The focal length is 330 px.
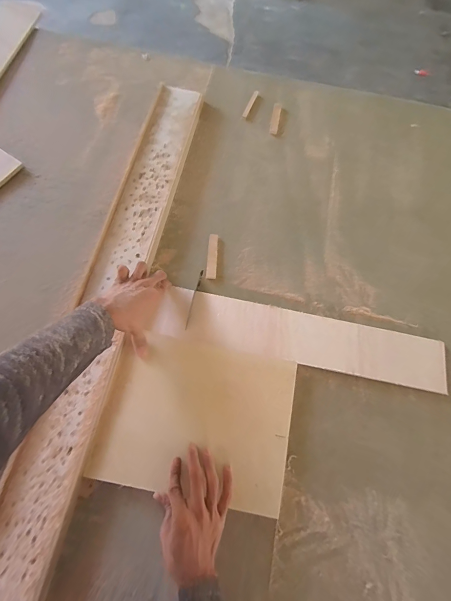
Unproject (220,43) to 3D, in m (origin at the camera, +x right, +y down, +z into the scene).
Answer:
(-0.030, -1.490, 1.888)

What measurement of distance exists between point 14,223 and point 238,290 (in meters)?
0.480

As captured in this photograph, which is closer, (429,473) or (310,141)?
(429,473)

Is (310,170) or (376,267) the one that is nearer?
(376,267)

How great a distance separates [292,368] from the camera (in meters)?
0.593

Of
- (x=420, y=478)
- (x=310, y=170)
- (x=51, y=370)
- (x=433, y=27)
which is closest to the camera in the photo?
(x=51, y=370)

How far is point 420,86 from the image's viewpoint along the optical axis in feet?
6.042

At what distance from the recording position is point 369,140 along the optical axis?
81.1 cm

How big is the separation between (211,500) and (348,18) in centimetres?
257.9

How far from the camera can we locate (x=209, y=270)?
2.170ft

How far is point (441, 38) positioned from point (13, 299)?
2767 millimetres

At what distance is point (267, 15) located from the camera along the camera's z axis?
194.7cm

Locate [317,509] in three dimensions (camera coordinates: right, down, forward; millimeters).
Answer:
(150, 337, 526)

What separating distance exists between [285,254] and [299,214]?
10.4 cm

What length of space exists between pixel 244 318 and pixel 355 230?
0.323 meters

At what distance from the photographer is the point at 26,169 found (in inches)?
28.15

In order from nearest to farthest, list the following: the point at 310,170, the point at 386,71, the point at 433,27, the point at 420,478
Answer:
the point at 420,478
the point at 310,170
the point at 386,71
the point at 433,27

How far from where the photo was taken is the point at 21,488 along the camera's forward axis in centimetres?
49.6

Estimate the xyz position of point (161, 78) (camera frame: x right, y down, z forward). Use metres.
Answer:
(-0.164, -0.570, 0.834)

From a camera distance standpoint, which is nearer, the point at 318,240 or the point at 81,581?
the point at 81,581

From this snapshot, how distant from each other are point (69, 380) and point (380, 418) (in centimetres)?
51.2

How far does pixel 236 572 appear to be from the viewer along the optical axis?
491 millimetres

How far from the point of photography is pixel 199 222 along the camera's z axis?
0.701 metres
